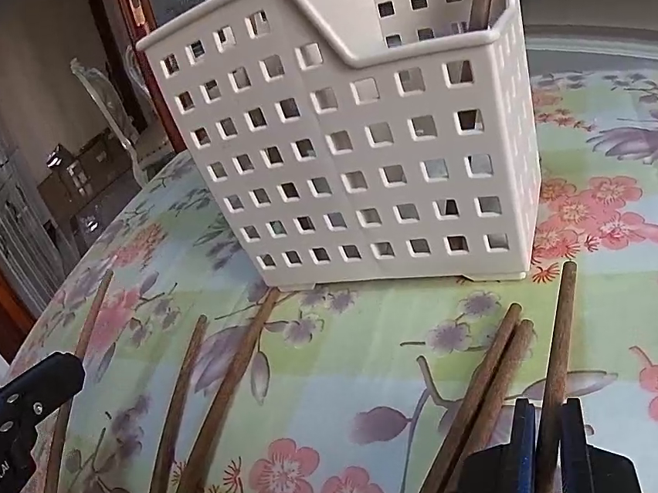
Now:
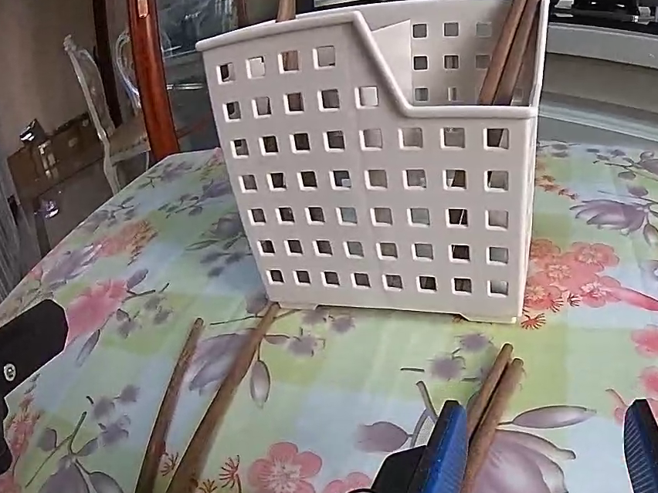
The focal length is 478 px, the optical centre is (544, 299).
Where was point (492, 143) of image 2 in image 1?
[455, 79]
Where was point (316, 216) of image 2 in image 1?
[290, 192]
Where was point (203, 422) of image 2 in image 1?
[204, 425]
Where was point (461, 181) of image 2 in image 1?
[430, 128]
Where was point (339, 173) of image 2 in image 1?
[301, 143]
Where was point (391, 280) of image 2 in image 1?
[381, 248]
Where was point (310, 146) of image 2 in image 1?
[267, 121]
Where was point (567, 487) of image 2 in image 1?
hidden
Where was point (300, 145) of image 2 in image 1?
[257, 121]
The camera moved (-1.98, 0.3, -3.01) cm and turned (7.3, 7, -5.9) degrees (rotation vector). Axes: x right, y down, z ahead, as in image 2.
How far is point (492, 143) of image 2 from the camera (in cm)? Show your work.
In image 1: (455, 79)
Lens distortion: too large to triangulate
Depth by eye ~ 17.6 cm
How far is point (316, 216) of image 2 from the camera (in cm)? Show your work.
In image 1: (290, 192)
Lens distortion: too large to triangulate
Depth by eye ~ 20.0 cm
